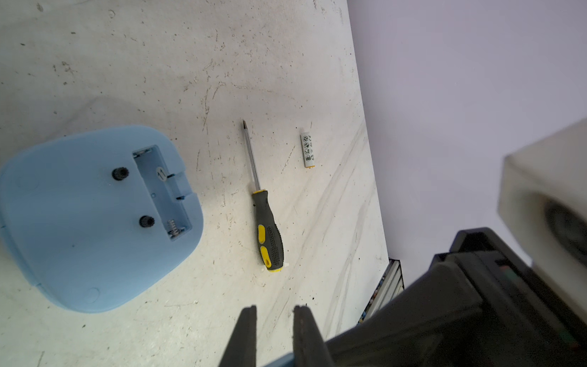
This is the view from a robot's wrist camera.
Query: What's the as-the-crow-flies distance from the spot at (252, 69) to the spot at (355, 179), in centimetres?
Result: approximately 31.1 centimetres
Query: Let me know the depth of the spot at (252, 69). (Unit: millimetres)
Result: approximately 286 millimetres
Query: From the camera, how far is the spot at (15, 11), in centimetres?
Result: approximately 12.7 centimetres
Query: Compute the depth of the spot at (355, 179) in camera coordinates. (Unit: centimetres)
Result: approximately 51.1 centimetres
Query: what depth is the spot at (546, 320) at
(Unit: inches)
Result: approximately 3.6 inches
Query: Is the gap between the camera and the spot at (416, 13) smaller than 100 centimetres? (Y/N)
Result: Y
